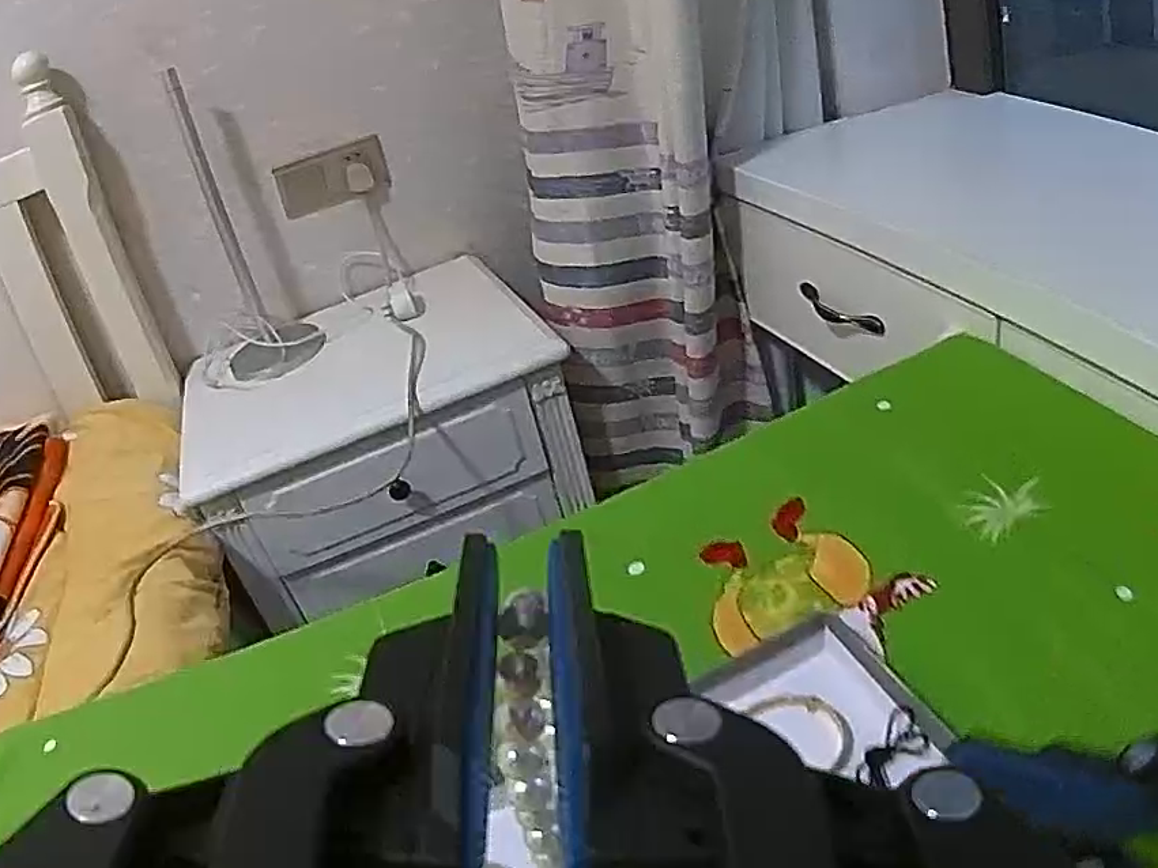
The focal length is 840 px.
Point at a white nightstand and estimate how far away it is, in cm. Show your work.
Location: (304, 457)
Edges: (197, 514), (559, 368)
Size in the image = √((559 − 197)² + (514 − 368)²) = 390 px
Actual size ≈ 49.5 cm
Distance from the camera = focal length × actual size ÷ size in the image = 840 × 49.5 ÷ 390 = 106.6 cm
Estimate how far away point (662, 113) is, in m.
0.850
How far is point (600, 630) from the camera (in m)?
0.102
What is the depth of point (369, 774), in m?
0.077
